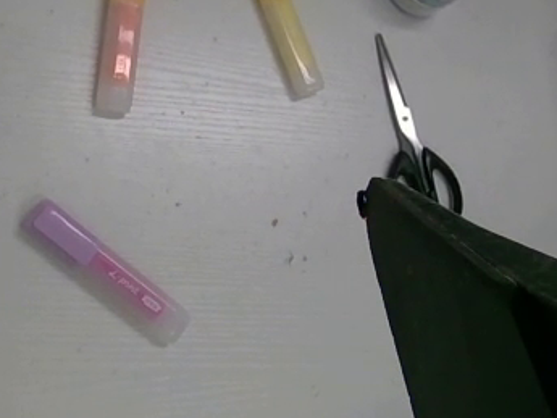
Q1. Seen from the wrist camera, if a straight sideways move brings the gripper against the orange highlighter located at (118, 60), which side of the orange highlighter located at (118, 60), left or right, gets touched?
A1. right

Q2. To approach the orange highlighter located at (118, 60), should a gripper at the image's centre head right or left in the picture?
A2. left

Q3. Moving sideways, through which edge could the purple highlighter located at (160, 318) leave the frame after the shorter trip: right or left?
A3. left

